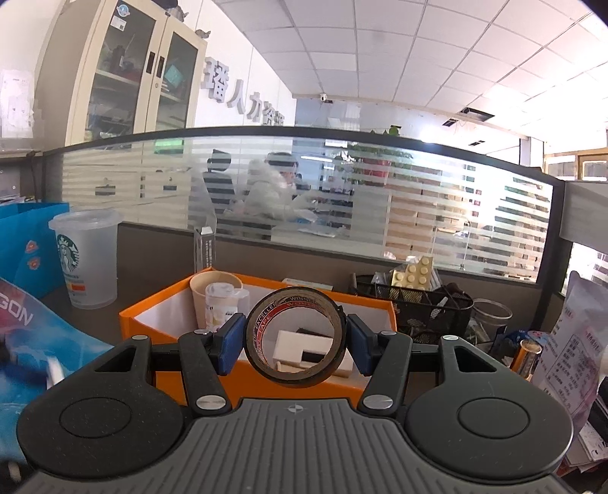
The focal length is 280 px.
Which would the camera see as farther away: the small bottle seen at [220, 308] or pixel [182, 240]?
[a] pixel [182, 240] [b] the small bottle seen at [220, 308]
a
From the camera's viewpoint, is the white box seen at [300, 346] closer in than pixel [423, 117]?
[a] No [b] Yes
b
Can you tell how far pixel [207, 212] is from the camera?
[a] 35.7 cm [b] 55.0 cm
b
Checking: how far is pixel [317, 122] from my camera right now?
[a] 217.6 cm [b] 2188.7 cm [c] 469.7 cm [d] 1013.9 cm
c
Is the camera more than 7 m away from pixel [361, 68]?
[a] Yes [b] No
b
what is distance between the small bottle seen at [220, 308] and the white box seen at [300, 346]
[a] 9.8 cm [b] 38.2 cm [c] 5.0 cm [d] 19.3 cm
a
